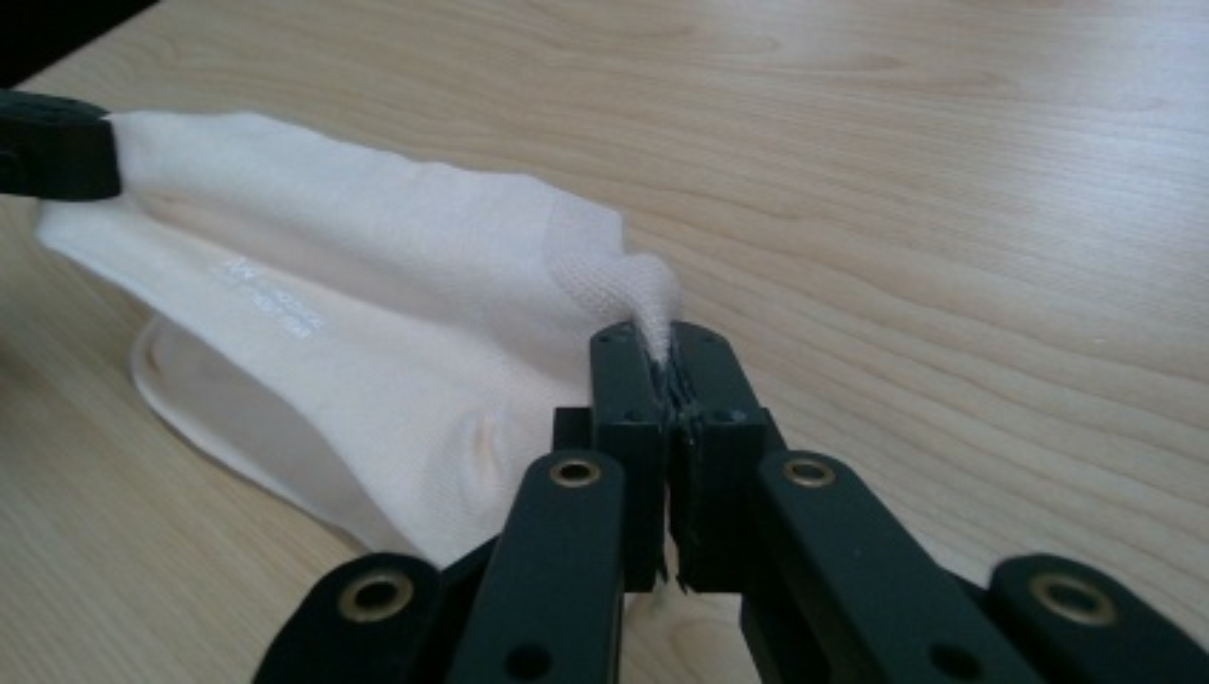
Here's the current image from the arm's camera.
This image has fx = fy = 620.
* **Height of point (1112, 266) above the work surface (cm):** 0.0
